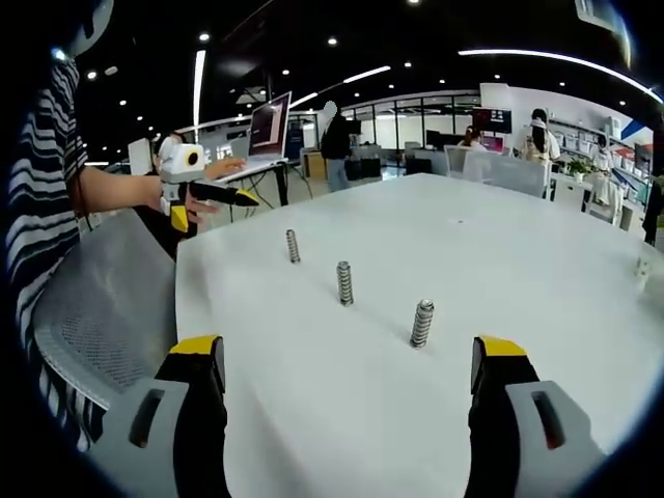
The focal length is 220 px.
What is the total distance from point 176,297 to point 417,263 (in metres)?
0.411

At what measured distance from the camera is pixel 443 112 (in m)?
4.302

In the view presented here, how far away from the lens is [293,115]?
4.921 m

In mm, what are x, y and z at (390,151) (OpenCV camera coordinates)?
(1302, -2428, 5223)

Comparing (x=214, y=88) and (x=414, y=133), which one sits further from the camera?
(x=414, y=133)

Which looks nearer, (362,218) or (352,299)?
(352,299)

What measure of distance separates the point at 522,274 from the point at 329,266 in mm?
326

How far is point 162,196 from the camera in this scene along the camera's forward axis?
0.902ft

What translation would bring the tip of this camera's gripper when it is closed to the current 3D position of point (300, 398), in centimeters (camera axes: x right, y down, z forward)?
(-3.9, 7.1, 2.9)

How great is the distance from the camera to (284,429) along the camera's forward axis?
0.127 meters

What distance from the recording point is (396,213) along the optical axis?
555mm

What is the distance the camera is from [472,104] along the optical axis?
379.5 cm

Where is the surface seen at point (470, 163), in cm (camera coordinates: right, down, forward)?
(65.3, -41.3, 90.7)

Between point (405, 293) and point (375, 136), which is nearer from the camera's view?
point (405, 293)

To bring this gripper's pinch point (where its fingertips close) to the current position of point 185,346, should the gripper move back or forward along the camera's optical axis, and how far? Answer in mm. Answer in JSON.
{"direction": "back", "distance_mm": 47}

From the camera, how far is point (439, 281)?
0.286m

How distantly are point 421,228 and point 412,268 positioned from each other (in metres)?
0.164

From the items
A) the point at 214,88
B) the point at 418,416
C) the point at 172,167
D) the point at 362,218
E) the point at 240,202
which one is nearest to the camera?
the point at 418,416

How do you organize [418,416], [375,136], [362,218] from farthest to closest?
[375,136], [362,218], [418,416]

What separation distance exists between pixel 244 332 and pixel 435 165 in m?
4.756

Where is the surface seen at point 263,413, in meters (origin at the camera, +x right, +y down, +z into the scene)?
(-0.066, 0.144, 0.139)

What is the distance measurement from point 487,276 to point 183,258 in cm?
61.3

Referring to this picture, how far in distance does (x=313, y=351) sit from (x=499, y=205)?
2.312 ft

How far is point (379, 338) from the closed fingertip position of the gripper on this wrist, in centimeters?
10.0

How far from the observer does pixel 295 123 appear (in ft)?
16.476

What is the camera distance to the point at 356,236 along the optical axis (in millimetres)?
449

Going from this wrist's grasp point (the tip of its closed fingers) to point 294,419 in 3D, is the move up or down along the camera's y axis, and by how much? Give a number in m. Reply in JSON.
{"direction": "down", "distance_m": 0.081}
